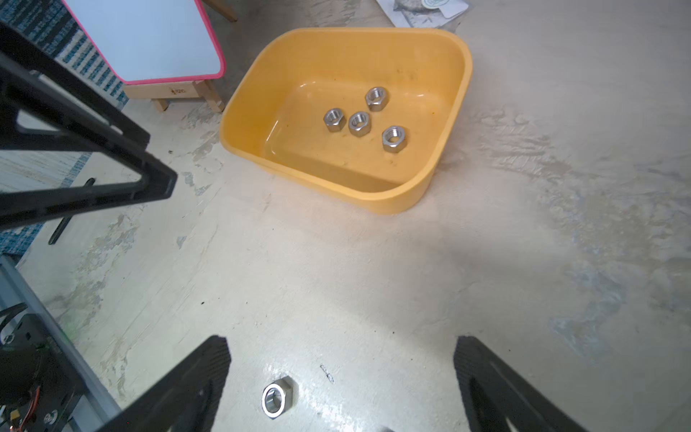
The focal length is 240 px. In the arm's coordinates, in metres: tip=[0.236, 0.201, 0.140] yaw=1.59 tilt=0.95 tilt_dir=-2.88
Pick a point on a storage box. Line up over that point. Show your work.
Storage box: at (392, 198)
Spot straight below the gripper: (390, 346)
Gap right in the picture ≈ 0.019 m
Gap up in the picture ≈ 0.094 m
Picture right, in the arm's axes = (cos(yaw), sin(yaw)) = (cos(1.59), sin(1.59)) = (-0.019, 1.000)
Picture up, in the arm's axes = (-sin(yaw), cos(yaw)) = (-1.000, -0.019)
Move = gap right × picture right + gap up × picture up = 0.019 × (-0.019, 1.000) + 0.094 × (-1.000, -0.019) = (-0.094, 0.017) m
Goal = tip + move = (0.236, 0.201) + (-0.094, 0.017) = (0.142, 0.218) m
Length of the move = √((-0.094)² + 0.017²) = 0.096 m
Lined up to begin with (within 0.02 m)? 0.096 ≥ 0.02, so no
